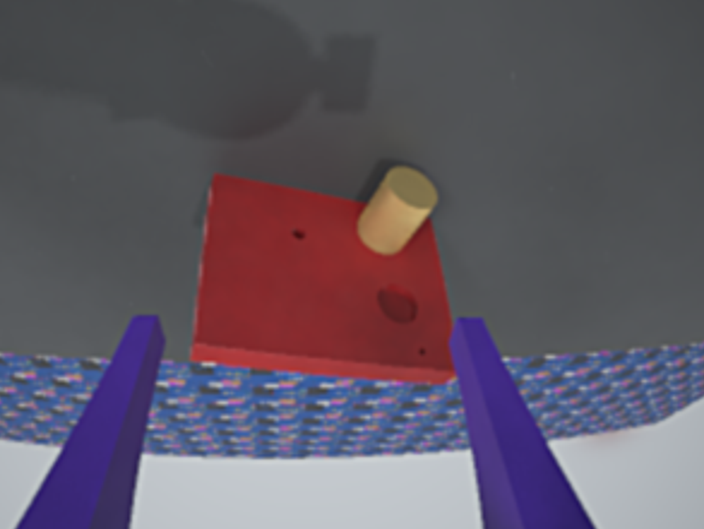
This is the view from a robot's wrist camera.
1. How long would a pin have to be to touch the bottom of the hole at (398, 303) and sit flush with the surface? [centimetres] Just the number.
0.8
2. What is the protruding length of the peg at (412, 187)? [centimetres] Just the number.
4.7
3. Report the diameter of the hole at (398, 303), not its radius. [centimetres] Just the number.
2.9
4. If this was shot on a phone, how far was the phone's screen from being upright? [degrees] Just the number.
34
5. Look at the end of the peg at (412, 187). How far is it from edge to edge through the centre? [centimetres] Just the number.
3.5
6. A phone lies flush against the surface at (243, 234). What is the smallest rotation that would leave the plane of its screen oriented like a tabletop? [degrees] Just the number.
90
